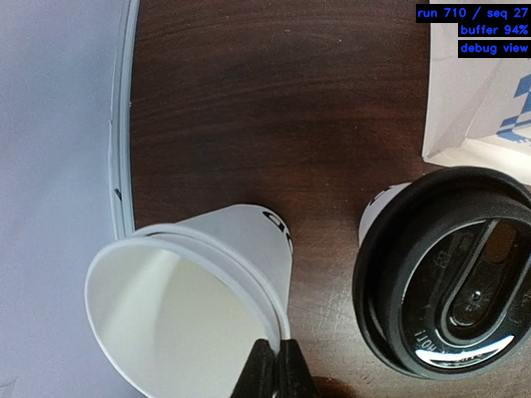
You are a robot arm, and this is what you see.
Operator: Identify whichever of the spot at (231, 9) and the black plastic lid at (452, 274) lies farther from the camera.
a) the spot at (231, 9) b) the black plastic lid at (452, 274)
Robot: a
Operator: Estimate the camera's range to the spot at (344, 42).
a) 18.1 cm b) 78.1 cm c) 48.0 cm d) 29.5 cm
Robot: a
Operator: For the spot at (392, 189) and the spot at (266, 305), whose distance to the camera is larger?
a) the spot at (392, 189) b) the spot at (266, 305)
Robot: a
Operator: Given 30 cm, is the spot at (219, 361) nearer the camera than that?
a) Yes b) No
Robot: a
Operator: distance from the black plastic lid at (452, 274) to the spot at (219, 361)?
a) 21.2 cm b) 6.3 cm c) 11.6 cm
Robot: c
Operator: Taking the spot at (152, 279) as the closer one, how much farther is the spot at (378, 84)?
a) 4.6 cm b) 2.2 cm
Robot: a
